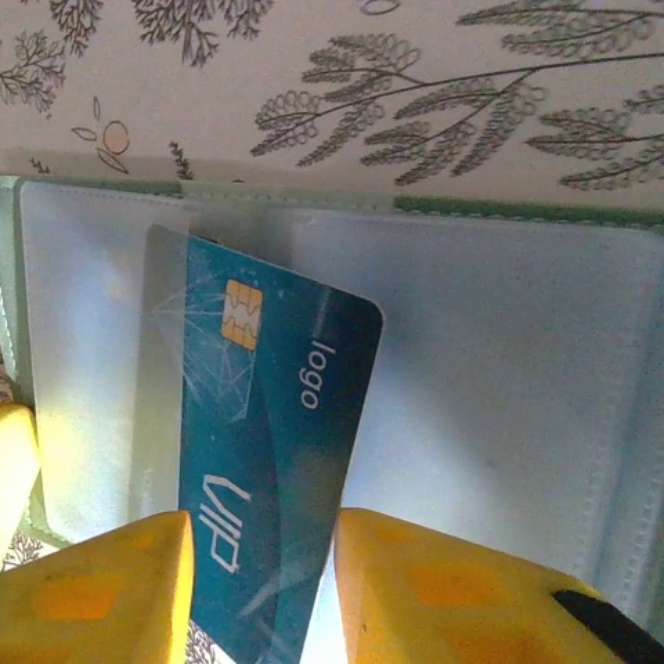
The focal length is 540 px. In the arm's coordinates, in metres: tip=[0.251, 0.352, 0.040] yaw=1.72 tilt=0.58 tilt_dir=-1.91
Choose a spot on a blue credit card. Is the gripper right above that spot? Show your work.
Blue credit card: pixel (269, 401)
Going straight down, the gripper lands at: (283, 518)
Error right in the picture ~ -0.002 m
Error up in the picture ~ 0.022 m
Picture right, in the arm's axes = (cos(yaw), sin(yaw)) = (cos(1.72), sin(1.72)) = (-0.149, 0.989)
Picture up, in the arm's axes = (-sin(yaw), cos(yaw)) = (-0.989, -0.149)
Move = error right * picture right + error up * picture up = -0.002 * (-0.149, 0.989) + 0.022 * (-0.989, -0.149) = (-0.021, -0.005) m
New position = tip + move = (0.251, 0.352) + (-0.021, -0.005) = (0.230, 0.347) m
Distance to move = sqrt((-0.021)**2 + (-0.005)**2) = 0.022 m
Lined up (within 0.02 m)? 0.022 >= 0.02, so no
